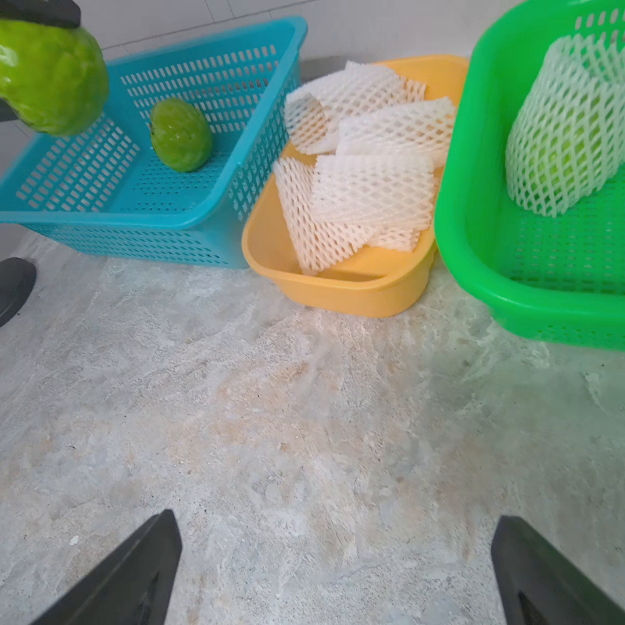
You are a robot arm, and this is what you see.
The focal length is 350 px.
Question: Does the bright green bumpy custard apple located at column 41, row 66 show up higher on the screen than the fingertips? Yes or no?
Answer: Yes.

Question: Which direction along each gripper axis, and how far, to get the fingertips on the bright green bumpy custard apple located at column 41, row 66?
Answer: 20.1 centimeters to the left, then 13.2 centimeters up, then 22.5 centimeters forward.

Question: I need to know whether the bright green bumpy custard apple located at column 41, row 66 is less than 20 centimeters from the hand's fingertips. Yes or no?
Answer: No.

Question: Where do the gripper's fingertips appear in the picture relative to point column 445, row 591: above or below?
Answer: Above.

